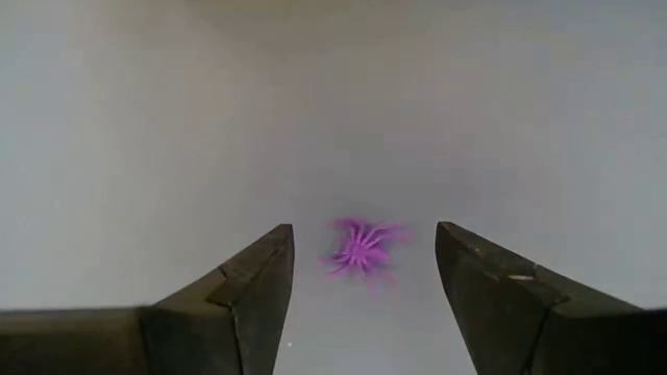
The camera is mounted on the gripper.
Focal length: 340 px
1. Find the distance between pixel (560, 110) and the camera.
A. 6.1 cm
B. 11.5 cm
B
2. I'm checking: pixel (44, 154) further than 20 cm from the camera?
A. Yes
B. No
B
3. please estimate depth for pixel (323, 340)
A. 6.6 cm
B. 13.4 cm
B
